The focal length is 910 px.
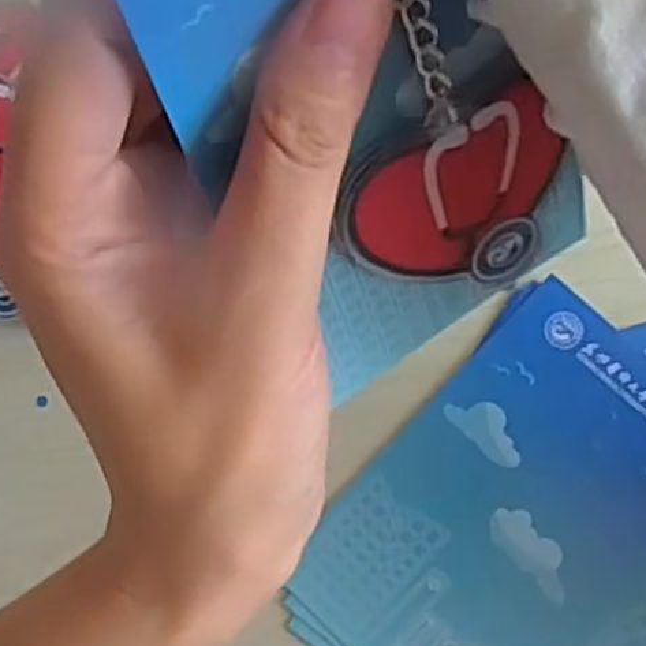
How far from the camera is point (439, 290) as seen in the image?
8.27 inches

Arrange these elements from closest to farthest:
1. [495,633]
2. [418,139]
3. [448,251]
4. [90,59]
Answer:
[90,59] < [418,139] < [448,251] < [495,633]

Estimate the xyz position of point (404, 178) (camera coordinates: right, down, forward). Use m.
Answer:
(0.016, -0.028, 0.180)

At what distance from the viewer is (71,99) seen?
0.469ft

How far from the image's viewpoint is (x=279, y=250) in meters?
0.151

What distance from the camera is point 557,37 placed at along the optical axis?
5.35 inches

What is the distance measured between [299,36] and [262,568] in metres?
0.097

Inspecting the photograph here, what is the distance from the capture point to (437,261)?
0.200m

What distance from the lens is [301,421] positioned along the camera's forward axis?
16.5cm

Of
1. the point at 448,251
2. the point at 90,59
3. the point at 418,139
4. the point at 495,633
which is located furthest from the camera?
the point at 495,633

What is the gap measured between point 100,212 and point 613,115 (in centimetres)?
8.4

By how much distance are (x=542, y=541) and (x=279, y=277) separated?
176 millimetres

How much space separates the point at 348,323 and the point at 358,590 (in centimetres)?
12.3

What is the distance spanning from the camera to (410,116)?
174 mm

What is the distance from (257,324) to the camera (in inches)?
5.98

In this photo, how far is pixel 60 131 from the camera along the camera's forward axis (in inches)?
5.70

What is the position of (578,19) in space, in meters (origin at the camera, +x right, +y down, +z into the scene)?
(0.035, -0.042, 0.133)

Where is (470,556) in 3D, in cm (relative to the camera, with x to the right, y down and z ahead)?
(4.7, 7.5, 29.1)

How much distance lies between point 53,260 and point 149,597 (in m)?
0.070

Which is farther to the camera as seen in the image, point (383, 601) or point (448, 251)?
point (383, 601)

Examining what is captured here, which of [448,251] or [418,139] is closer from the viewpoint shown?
[418,139]

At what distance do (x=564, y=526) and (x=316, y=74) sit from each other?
194 mm

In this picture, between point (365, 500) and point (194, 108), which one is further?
point (365, 500)
